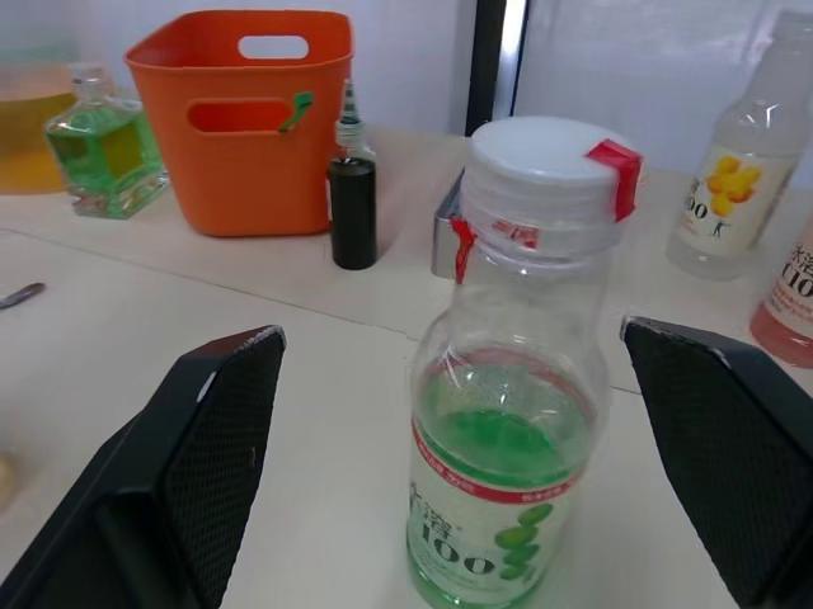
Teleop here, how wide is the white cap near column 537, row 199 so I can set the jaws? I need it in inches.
approximately 1.2 inches
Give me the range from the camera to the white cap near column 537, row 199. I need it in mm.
approximately 98 millimetres
